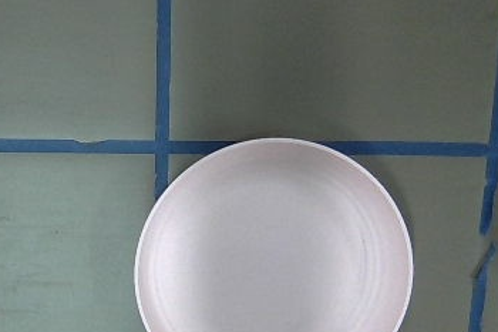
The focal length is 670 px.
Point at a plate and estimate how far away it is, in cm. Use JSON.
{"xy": [275, 271], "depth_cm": 49.7}
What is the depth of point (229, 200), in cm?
48.5
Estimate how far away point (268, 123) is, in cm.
48.0
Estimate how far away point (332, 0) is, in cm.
46.3
